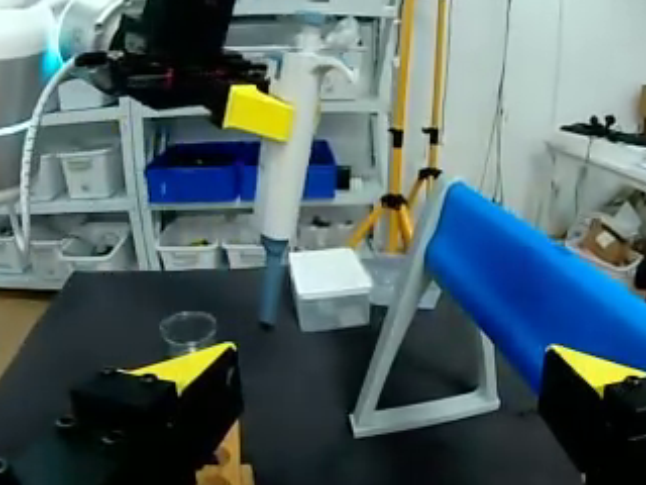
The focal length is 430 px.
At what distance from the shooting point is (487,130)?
7.925ft

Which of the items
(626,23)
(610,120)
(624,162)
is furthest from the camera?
(626,23)

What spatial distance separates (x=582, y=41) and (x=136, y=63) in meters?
2.970

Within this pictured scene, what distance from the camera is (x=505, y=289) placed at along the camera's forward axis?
0.226 meters

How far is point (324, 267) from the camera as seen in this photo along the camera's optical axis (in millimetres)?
630

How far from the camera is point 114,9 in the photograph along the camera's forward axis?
0.289 m

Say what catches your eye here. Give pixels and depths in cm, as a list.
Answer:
- blue bar (588, 316): 16.1 cm

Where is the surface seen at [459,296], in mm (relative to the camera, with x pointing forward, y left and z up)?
(275, -90, -37)

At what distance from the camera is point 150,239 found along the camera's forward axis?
1913mm

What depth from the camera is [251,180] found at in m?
1.779

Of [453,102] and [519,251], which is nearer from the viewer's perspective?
[519,251]

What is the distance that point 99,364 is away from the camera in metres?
0.503

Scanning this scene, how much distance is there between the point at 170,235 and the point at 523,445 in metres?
2.004

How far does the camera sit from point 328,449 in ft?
1.308

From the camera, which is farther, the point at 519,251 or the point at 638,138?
the point at 638,138

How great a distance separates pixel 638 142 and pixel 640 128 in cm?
120.5

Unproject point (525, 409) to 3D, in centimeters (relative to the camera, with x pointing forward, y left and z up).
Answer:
(41.7, -22.0, -19.5)

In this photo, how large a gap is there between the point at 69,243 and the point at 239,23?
4.542 feet
